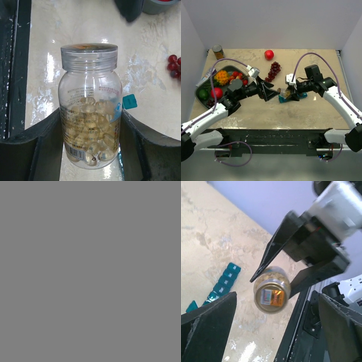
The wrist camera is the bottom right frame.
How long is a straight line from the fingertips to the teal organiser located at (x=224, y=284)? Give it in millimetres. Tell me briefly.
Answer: Close to 295 millimeters.
